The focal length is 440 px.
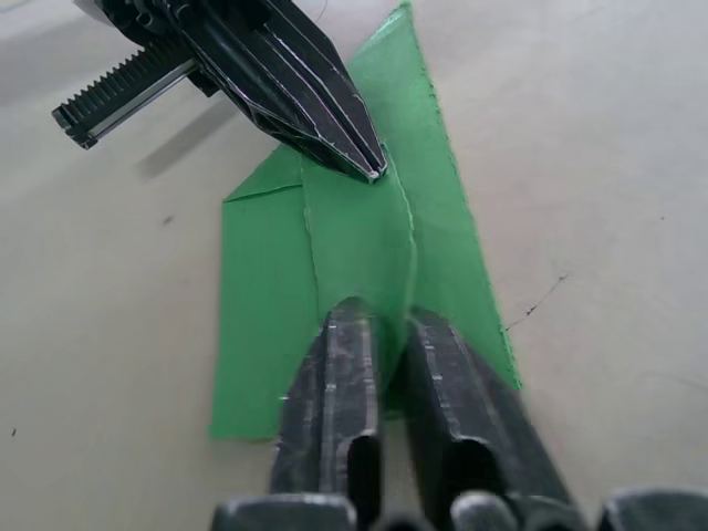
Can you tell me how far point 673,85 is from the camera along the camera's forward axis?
12.6 centimetres

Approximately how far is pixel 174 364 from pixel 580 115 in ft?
0.458

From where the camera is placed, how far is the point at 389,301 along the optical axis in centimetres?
10.7

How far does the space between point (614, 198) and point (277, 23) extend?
108mm

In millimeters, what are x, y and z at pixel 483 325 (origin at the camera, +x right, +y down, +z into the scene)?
(31, 15, 103)

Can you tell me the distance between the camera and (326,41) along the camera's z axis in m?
0.128

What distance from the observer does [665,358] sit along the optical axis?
0.094m

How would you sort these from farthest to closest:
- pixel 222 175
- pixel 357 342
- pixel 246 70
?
pixel 222 175, pixel 246 70, pixel 357 342

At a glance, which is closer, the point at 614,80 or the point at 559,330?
the point at 559,330

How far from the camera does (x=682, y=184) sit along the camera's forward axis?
0.367 ft

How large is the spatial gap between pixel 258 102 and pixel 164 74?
4.2cm

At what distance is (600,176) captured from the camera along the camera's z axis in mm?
118

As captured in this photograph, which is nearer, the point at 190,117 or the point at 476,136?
the point at 476,136

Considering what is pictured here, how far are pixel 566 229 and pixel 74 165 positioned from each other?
189mm

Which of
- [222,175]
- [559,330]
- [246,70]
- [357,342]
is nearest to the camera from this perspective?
[357,342]

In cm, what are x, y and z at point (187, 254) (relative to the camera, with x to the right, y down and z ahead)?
(-5.5, -0.2, 14.2)

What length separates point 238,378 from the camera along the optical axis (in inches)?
4.51

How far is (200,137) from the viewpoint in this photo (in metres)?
0.168

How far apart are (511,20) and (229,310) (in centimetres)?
14.0

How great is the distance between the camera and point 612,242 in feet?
0.357

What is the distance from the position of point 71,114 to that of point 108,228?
4.1 cm

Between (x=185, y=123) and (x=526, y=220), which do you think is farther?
(x=185, y=123)

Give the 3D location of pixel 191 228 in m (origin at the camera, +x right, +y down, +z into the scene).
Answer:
(-0.055, -0.011, 0.147)
